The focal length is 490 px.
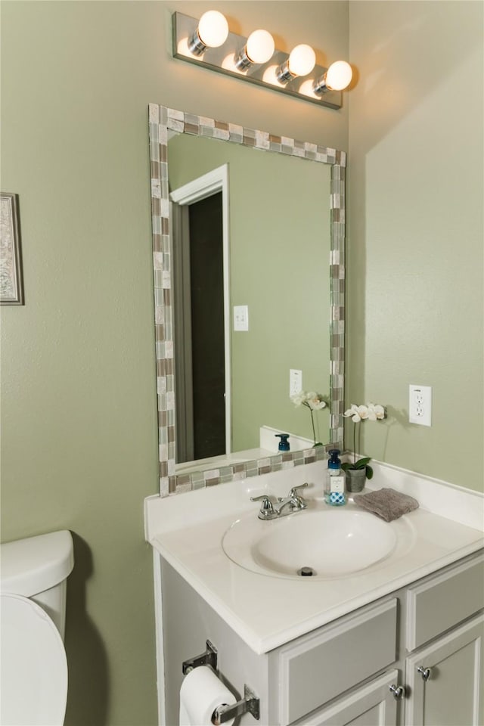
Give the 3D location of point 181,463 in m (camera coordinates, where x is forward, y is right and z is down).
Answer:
(1.35, -0.17, 0.28)

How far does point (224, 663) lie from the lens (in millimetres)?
1045

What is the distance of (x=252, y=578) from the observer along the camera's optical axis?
1079 mm

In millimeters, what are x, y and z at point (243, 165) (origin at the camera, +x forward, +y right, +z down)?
(1415, 5, -574)

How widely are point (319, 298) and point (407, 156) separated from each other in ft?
1.62

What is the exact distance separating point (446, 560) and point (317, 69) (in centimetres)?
144

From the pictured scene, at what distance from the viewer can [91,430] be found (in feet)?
3.98

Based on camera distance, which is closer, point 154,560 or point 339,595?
point 339,595

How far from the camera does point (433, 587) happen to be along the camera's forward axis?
3.82 feet

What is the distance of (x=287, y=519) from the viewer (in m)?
1.39

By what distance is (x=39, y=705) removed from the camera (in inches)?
39.6

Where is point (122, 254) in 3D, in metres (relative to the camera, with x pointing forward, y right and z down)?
(1.23, -0.30, -0.27)

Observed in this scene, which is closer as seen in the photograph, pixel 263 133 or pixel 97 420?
pixel 97 420

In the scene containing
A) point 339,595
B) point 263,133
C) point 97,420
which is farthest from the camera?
point 263,133

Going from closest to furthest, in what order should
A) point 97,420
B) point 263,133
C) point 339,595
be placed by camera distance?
1. point 339,595
2. point 97,420
3. point 263,133

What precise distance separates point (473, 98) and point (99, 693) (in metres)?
1.82

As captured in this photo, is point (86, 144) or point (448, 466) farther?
point (448, 466)

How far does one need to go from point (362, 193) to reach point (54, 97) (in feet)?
3.15

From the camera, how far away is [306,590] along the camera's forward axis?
1.04 m

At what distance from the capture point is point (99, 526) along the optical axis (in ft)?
4.06

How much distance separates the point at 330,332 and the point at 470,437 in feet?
1.80

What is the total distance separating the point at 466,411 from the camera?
1332 millimetres

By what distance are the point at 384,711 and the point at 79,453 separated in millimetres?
921
